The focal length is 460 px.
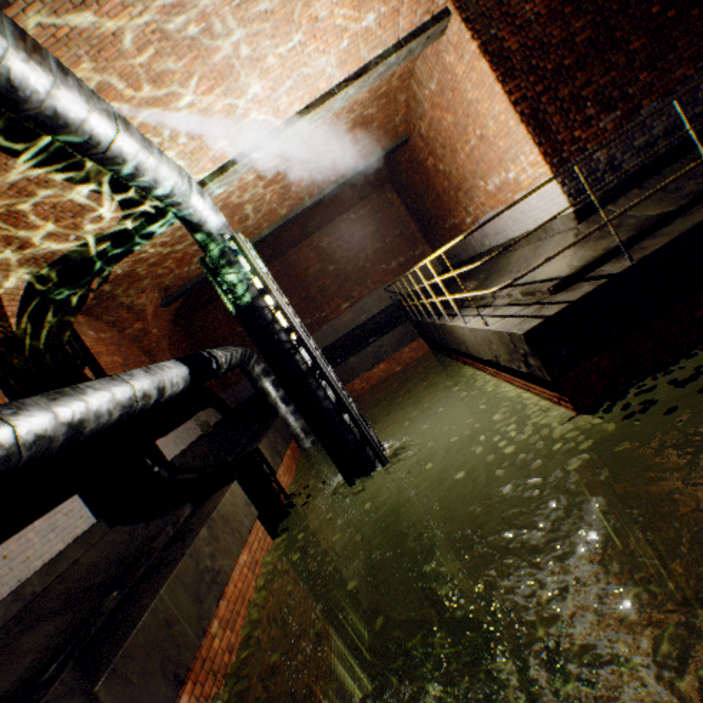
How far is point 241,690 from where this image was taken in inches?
187

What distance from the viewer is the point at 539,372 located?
18.7 ft

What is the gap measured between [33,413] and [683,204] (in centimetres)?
774

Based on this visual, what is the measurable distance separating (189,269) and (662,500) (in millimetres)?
11072

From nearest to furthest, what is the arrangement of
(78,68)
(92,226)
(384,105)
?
(78,68)
(92,226)
(384,105)

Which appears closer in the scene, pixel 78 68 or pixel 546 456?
pixel 78 68

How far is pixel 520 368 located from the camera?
635 centimetres

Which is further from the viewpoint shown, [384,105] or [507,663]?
[384,105]

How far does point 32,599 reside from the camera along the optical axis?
5.57m

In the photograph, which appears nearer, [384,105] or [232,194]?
[232,194]

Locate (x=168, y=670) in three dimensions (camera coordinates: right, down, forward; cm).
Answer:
(-164, 285, 396)

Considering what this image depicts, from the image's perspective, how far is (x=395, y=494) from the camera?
309 inches

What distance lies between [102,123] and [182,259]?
7.30 metres

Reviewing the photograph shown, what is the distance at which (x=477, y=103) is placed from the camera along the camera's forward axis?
8216 millimetres

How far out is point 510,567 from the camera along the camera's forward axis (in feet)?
31.5

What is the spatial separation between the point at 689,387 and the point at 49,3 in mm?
7287

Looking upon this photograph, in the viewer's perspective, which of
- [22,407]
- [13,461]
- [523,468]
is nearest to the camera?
[13,461]

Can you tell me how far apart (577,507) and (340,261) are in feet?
38.7

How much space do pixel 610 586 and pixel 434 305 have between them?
9.03 metres

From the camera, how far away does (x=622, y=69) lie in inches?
290

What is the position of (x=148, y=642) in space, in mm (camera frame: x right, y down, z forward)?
(-1810, 2583, 3947)

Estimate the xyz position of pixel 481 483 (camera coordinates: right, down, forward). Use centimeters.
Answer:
(368, 374, 1302)

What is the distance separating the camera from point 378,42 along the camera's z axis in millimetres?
7151
